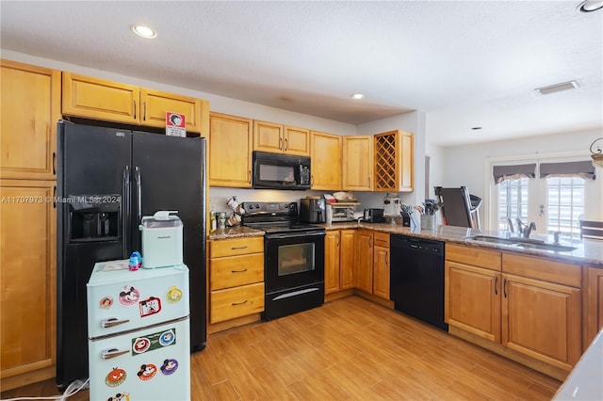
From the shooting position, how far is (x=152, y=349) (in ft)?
5.17

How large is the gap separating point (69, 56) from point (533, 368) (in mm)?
4427

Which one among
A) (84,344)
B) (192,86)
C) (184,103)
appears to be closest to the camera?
(84,344)

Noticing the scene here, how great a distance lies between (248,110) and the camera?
338 cm

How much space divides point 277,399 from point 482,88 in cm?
340

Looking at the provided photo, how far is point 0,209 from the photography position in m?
1.78

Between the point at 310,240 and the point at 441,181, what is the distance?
4.76m

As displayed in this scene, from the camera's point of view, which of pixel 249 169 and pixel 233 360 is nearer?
pixel 233 360

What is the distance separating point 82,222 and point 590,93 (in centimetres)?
499

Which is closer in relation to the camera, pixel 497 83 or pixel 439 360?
pixel 439 360

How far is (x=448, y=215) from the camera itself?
5.36 m

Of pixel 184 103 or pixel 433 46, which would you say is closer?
pixel 433 46

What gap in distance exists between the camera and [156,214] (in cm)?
184

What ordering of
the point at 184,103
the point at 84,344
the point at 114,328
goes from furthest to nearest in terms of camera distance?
1. the point at 184,103
2. the point at 84,344
3. the point at 114,328

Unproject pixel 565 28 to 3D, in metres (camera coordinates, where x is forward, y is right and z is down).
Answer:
(1.81, 1.75, -1.14)

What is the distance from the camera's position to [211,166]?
280 cm

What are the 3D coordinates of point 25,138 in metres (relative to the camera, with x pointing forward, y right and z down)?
(1.85, -1.86, -0.42)

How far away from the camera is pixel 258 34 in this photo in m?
1.91

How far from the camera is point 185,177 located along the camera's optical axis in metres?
2.21

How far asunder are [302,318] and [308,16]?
2.67 metres

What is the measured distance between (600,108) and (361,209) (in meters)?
3.27

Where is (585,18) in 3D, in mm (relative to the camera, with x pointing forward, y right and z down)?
(1708, 1773, -1138)

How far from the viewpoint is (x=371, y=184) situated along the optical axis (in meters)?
3.75
